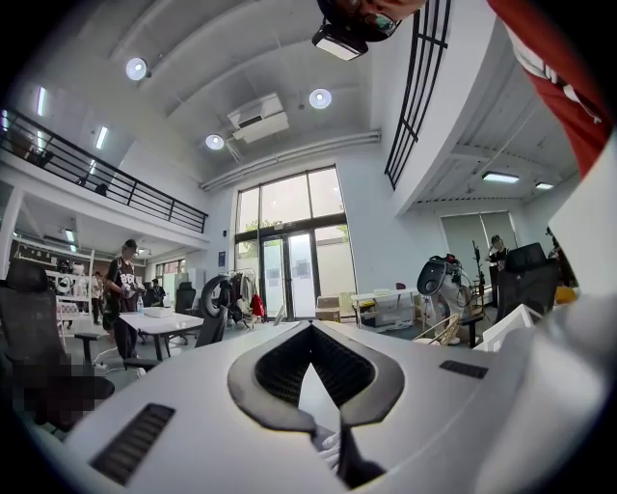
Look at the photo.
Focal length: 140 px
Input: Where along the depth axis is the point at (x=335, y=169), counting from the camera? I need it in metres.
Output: The camera sees the point at (x=335, y=169) at a depth of 4.238 metres.
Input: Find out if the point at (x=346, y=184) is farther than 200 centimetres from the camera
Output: yes
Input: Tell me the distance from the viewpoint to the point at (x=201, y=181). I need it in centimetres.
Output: Looking through the camera, the point at (x=201, y=181) is about 455.6 centimetres away.
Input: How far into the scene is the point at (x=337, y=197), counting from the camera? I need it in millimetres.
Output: In camera coordinates, the point at (x=337, y=197) has a depth of 4102 millimetres.
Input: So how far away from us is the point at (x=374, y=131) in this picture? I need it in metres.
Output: The distance from the camera to the point at (x=374, y=131) is 3.349 metres.
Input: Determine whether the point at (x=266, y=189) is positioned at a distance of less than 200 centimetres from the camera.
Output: no
